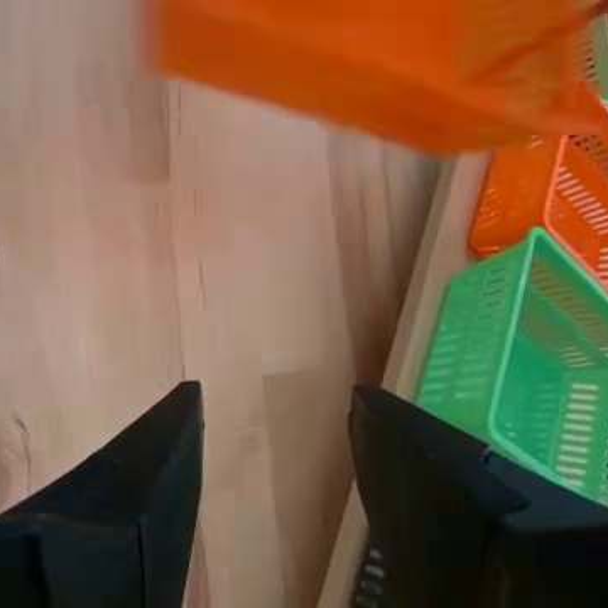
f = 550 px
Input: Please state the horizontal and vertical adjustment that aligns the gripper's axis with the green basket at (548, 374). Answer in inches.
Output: 7.8 in right, then 4.5 in down
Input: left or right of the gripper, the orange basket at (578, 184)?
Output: right
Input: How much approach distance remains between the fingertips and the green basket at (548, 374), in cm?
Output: about 22.9 cm
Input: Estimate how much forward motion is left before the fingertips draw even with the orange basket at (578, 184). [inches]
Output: about 11.2 in
